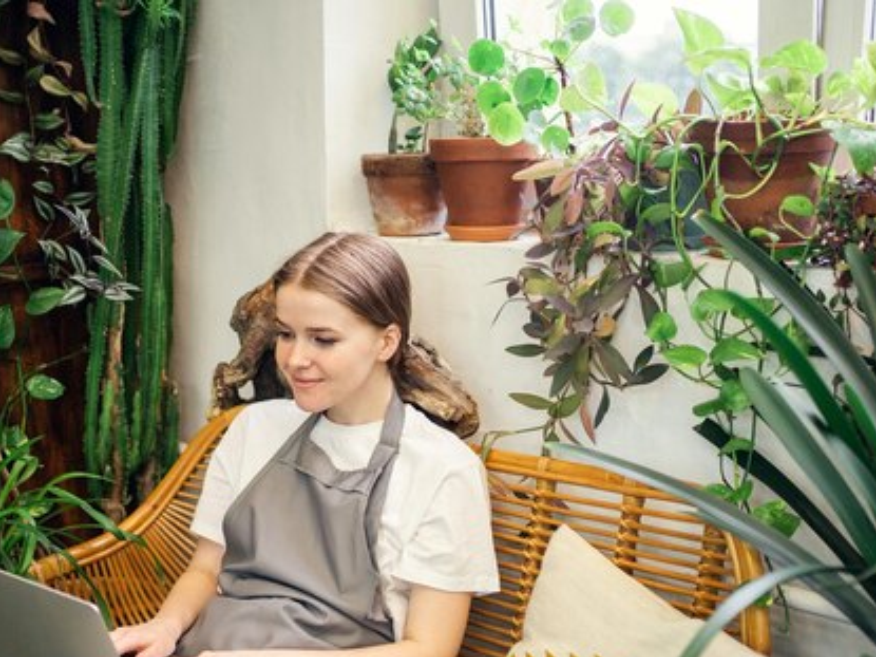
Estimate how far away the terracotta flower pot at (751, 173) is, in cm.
178.9
